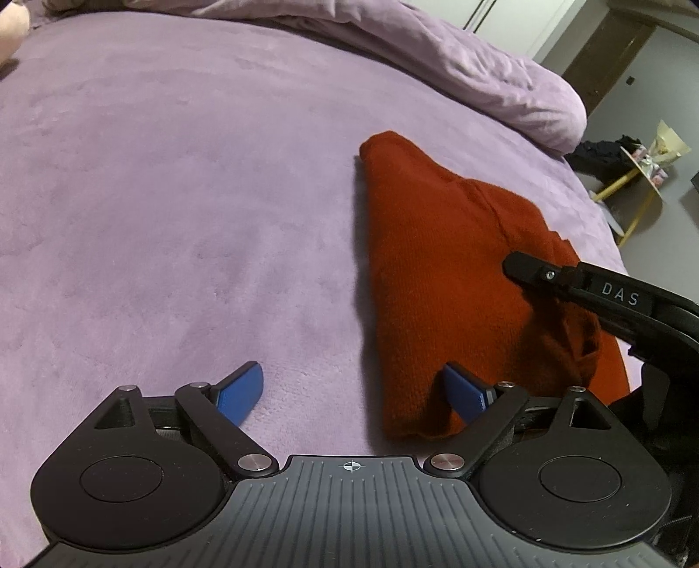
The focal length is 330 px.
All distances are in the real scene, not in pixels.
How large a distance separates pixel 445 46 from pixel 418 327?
0.699 meters

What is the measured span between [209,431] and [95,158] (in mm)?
259

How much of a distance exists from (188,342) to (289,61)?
0.476 metres

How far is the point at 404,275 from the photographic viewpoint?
0.181m

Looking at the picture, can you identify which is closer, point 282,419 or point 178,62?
point 282,419

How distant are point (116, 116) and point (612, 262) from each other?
2.593ft

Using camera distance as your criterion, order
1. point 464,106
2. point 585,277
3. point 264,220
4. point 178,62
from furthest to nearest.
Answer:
1. point 464,106
2. point 178,62
3. point 264,220
4. point 585,277

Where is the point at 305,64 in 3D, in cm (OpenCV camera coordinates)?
(-7.5, -36.8, 43.9)

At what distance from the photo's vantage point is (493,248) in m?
0.198

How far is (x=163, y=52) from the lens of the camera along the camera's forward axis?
0.332m

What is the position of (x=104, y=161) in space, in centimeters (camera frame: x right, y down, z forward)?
(-20.1, -10.5, 19.5)

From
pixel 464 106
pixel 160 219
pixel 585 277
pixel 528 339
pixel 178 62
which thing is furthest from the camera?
pixel 464 106

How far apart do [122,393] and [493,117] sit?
0.862m

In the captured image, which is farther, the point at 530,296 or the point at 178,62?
the point at 178,62

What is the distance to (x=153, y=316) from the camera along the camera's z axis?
0.509 feet

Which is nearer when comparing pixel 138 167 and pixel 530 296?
pixel 530 296

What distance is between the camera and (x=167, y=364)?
144mm

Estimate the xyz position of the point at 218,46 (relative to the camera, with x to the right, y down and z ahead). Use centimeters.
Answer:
(-21.6, -39.6, 39.0)

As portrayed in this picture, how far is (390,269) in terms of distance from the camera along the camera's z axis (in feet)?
0.617

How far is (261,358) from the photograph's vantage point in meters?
0.167

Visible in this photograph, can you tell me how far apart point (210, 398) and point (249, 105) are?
0.326 metres

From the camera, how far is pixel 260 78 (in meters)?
0.356

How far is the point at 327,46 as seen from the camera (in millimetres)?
549
